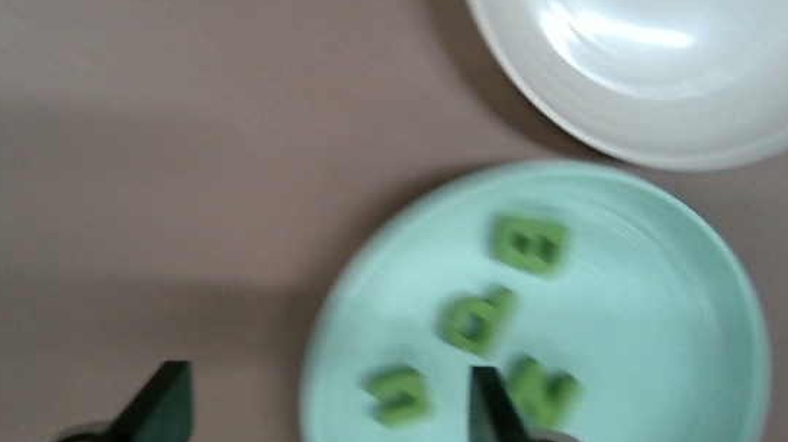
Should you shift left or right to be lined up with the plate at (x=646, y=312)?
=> right
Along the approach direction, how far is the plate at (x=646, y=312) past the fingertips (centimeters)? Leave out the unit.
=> 9.1
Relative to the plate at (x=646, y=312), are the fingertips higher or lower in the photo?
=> lower
